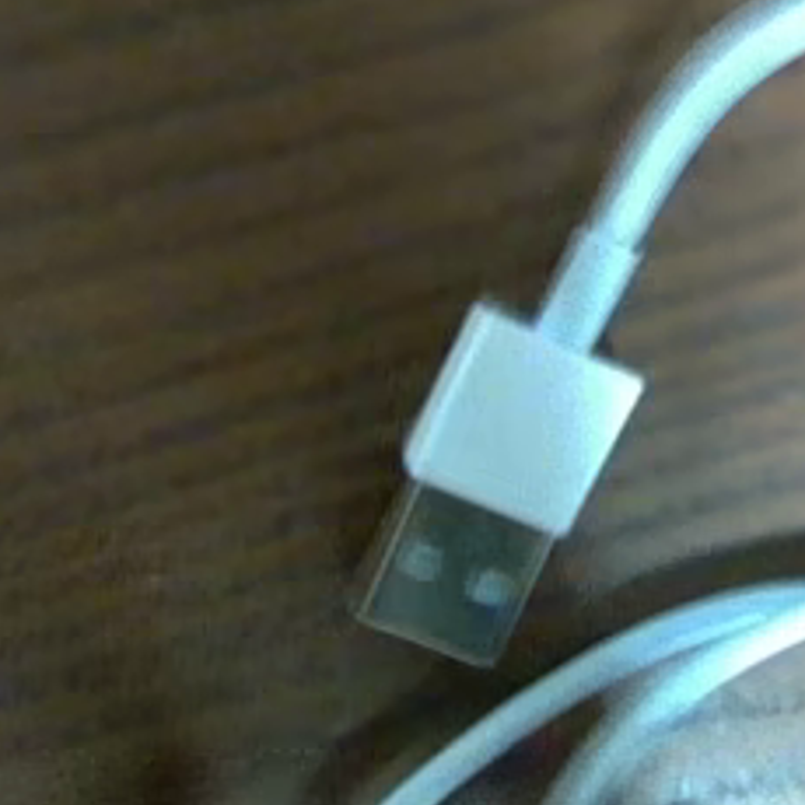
camera to the plug seen at (526,411) distance pls
Don't use digits.

nine centimetres

How big is the plug seen at (526,411) along its longest side? Don't use digits.

three centimetres

